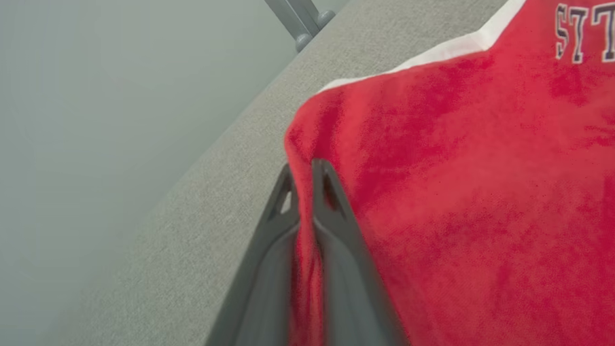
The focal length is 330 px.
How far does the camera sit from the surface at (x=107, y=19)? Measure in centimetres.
47.0 cm

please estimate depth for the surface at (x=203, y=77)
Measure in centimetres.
58.3 cm

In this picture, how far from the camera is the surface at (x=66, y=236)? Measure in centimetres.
60.1 cm

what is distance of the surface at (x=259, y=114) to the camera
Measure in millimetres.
329 mm

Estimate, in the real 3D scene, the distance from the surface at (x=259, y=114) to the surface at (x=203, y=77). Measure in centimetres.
31.1 cm

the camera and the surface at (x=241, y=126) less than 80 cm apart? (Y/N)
Y

